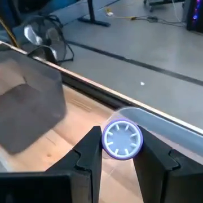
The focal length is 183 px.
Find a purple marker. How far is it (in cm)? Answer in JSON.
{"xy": [123, 139], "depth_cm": 8.5}
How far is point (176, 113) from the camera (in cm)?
137.0
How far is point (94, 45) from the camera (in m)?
2.435
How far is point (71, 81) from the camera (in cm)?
38.8
